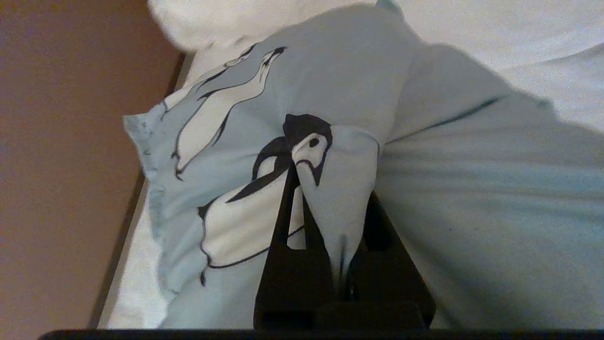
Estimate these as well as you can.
The camera depth at the surface at <128, 30> is 1.6 m.
The z-distance from the camera to the surface at <40, 54> is 1.3 m.
From the camera's viewpoint, the closer of the surface at <141, 30> and the surface at <25, 29> is the surface at <25, 29>.
